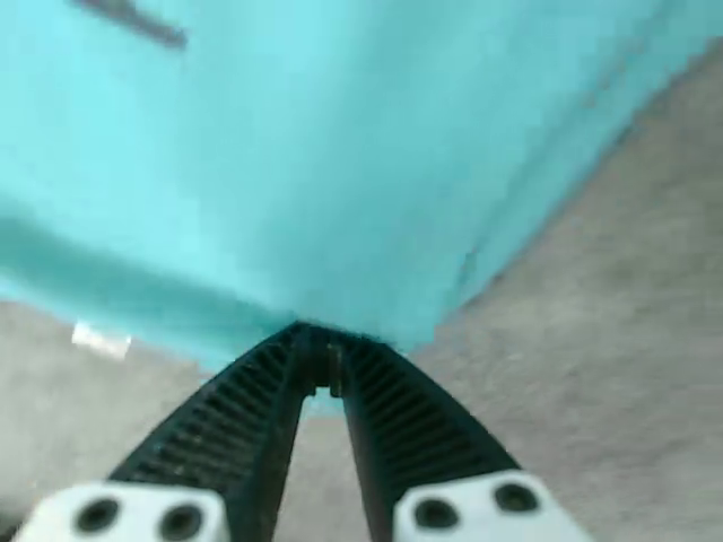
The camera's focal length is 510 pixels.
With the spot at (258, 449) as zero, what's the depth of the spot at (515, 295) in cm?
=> approximately 3.1 centimetres
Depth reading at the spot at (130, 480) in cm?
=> approximately 8.0 centimetres
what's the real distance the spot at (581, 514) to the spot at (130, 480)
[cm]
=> approximately 15.1 centimetres
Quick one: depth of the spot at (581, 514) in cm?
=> approximately 17.1 centimetres
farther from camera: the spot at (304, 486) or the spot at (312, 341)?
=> the spot at (304, 486)
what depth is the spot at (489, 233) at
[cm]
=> approximately 10.9 centimetres
